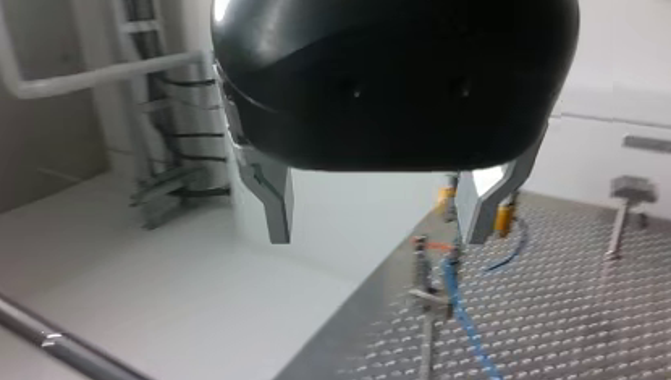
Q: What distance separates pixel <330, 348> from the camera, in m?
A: Approx. 0.488 metres.
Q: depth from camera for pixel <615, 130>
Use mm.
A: Approx. 1140 millimetres.
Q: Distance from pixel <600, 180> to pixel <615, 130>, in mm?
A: Approx. 124 millimetres.
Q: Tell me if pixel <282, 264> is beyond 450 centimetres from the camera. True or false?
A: False.
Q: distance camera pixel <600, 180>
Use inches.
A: Approx. 46.7 inches.
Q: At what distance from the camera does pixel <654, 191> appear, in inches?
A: Approx. 21.8 inches.
